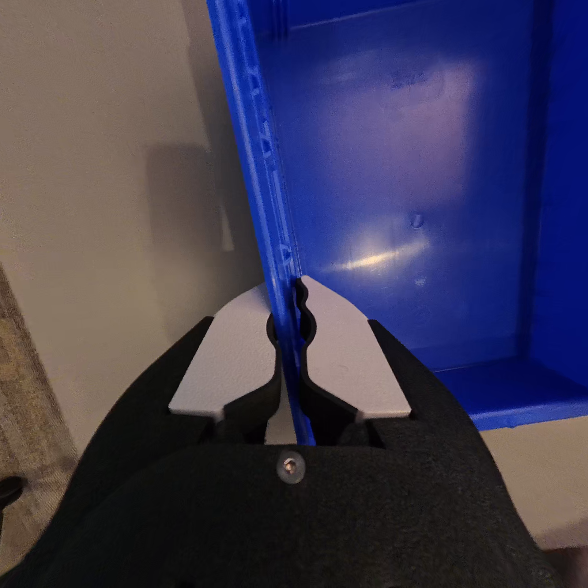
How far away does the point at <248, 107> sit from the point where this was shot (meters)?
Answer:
~0.092m
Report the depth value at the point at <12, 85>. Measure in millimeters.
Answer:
~162mm
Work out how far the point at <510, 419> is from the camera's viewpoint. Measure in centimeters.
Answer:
~16.8cm
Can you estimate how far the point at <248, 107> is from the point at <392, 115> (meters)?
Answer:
~0.124m
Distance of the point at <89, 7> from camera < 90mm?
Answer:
nope
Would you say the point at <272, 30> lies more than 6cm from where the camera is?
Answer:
yep
